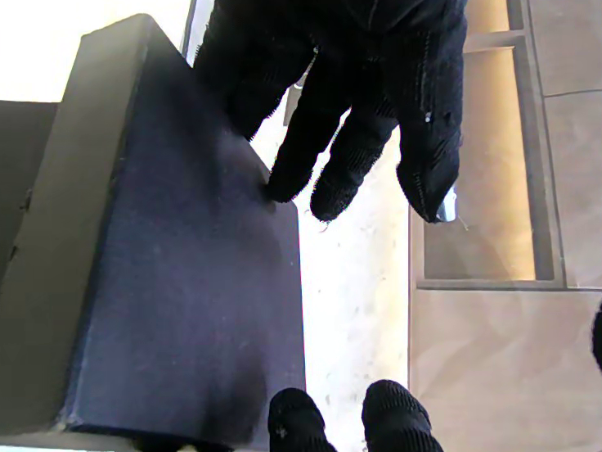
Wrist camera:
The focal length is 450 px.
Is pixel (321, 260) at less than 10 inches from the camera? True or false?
False.
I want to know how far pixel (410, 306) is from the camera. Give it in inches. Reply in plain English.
From the viewpoint of this photo, pixel (410, 306) is 18.2 inches away.
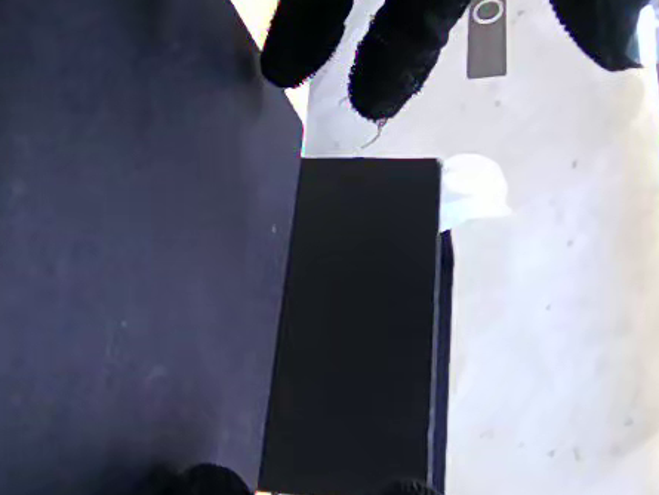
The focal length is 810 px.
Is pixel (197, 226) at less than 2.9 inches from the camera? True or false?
False.
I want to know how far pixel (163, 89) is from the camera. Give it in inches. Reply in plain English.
From the viewpoint of this photo, pixel (163, 89) is 5.8 inches away.
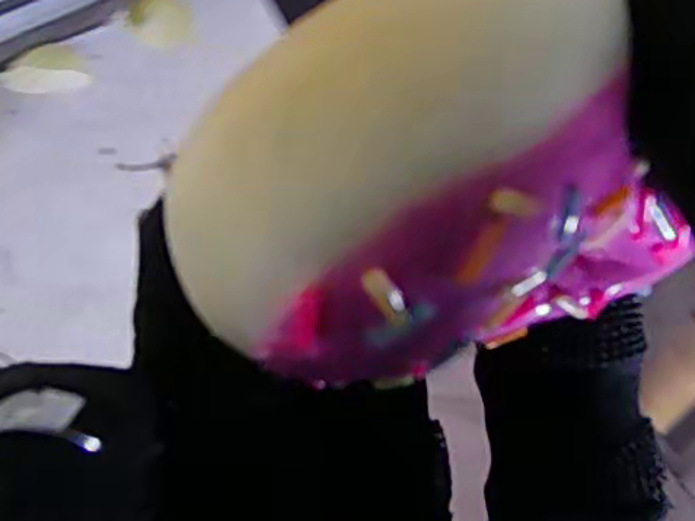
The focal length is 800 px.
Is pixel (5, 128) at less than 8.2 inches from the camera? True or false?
False.
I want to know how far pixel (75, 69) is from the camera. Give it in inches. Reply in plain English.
From the viewpoint of this photo, pixel (75, 69) is 19.8 inches away.
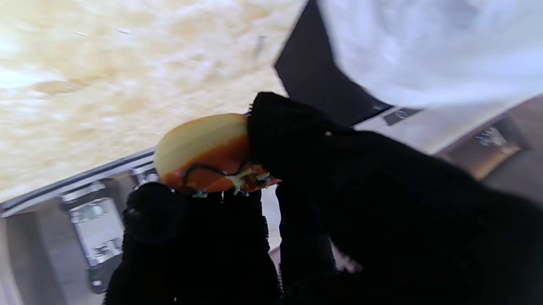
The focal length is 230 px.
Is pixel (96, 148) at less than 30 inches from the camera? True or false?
True.
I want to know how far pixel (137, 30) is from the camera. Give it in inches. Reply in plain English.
From the viewpoint of this photo, pixel (137, 30) is 7.9 inches away.
